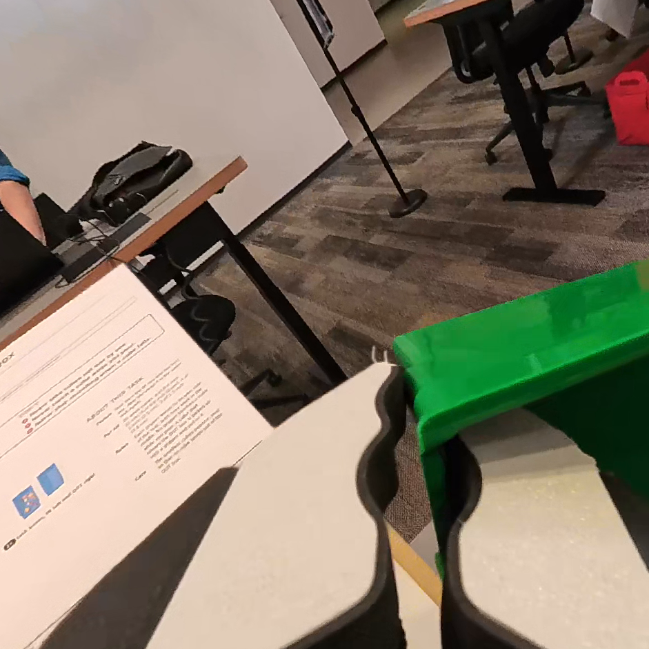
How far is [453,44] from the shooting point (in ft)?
9.515

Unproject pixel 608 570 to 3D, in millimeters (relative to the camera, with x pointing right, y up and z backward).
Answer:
(38, -33, -65)

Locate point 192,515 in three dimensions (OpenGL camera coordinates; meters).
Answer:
(-0.019, -0.030, -0.086)

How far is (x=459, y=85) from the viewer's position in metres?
4.671

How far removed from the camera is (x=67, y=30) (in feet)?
13.445

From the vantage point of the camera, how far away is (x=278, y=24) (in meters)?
4.609

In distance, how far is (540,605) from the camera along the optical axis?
6.2 cm

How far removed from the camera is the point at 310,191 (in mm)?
4752

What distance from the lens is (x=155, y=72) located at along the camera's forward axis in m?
4.320

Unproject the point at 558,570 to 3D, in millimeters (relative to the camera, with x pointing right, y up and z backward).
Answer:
(31, -33, -66)

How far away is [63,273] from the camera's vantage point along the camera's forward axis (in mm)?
1593

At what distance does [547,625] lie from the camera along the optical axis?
5.9cm
